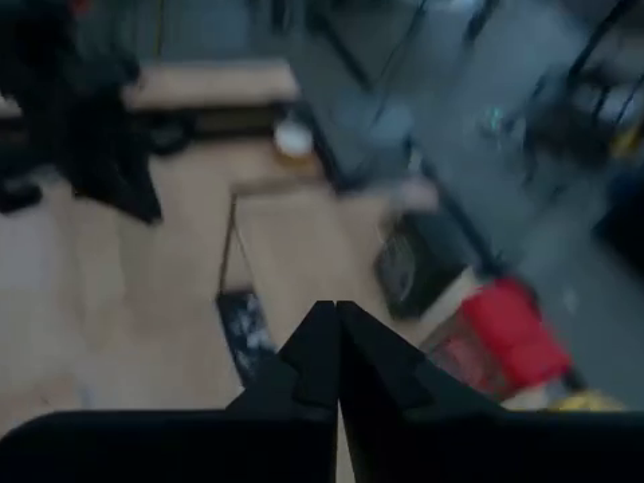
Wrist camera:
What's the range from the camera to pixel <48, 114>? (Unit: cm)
35.2

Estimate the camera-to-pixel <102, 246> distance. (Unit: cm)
49.4

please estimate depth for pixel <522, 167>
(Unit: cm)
212.0

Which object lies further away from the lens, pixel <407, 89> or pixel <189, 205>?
pixel <407, 89>

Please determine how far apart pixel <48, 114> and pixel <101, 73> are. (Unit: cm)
6.7

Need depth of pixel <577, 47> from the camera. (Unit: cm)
309.2

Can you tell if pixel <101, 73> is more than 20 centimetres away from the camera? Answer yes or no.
yes

